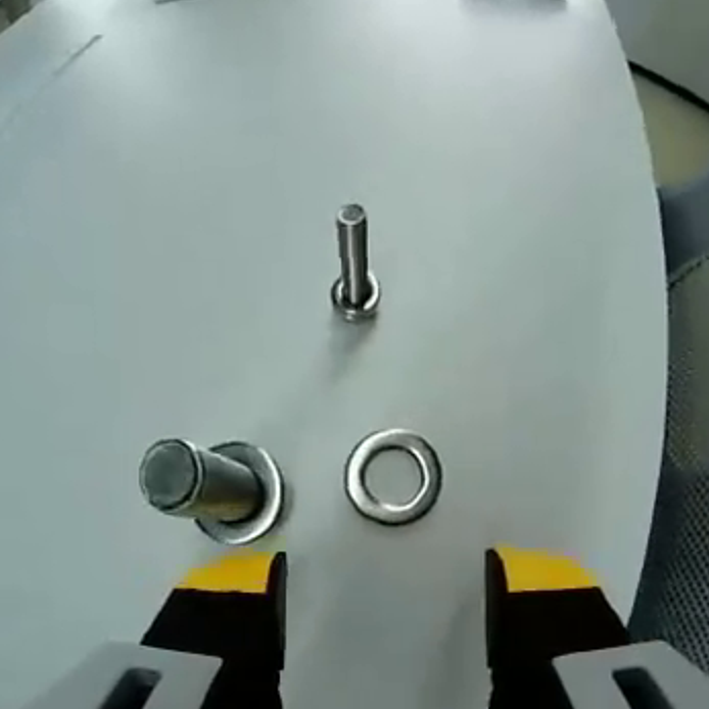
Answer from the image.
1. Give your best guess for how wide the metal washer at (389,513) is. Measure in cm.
Approx. 3.5 cm
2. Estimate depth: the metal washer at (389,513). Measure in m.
Approx. 0.153 m
